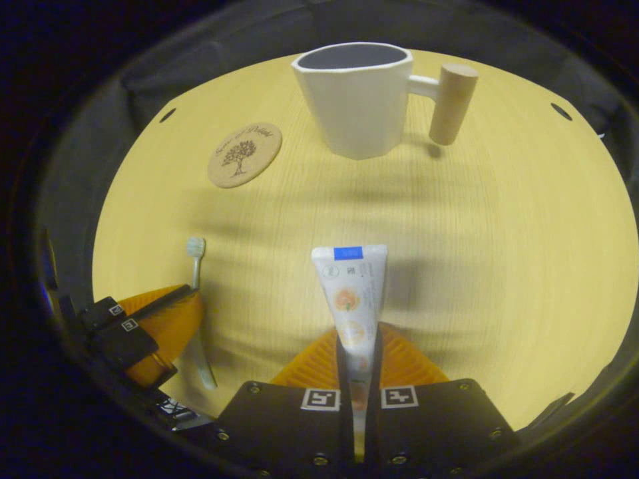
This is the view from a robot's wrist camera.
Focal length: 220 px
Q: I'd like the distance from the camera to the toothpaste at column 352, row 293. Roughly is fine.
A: 11 cm.
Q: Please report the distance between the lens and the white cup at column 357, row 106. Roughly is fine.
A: 11 cm.
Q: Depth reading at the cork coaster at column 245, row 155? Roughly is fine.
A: 19 cm.
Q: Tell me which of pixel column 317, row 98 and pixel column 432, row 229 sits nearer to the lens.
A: Pixel column 317, row 98.
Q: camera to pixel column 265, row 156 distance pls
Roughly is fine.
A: 19 cm.
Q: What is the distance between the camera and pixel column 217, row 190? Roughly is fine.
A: 20 cm.
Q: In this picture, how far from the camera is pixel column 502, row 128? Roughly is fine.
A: 15 cm.
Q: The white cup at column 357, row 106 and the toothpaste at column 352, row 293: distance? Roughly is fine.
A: 12 cm.
